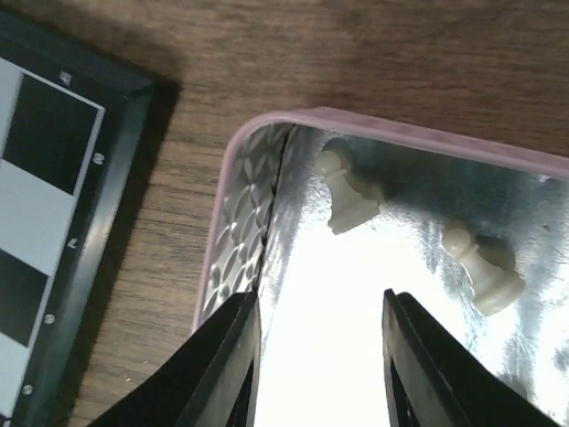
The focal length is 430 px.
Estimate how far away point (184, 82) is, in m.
0.147
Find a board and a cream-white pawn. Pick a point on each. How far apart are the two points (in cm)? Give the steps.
Board: at (54, 113), depth ~ 14.1 cm
Cream-white pawn: at (497, 286), depth ~ 12.6 cm
Difference across the image ~ 14.9 cm
Depth difference = 14.1 - 12.6 = 1.5 cm
Straight-line distance = sqrt(difference across the image**2 + depth difference**2) = sqrt(14.9**2 + 1.5**2) = 15.0 cm
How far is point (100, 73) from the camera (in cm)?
13.6
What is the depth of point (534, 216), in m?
0.124
